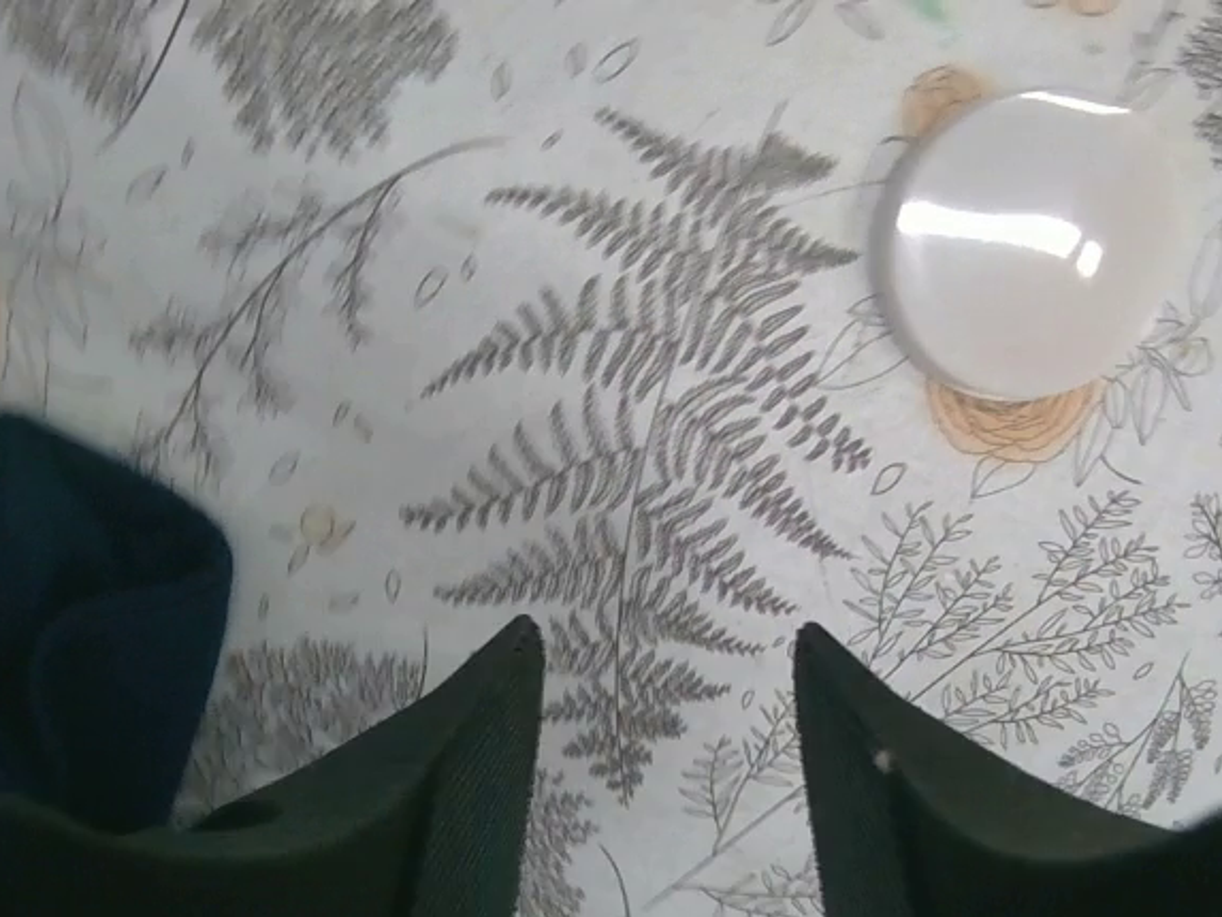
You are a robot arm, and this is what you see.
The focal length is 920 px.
1. I'm curious how wide the round white lid at pixel (1028, 224) is. (in mm)
68 mm.
2. Depth to the round white lid at pixel (1028, 224), please. (in mm)
196 mm.
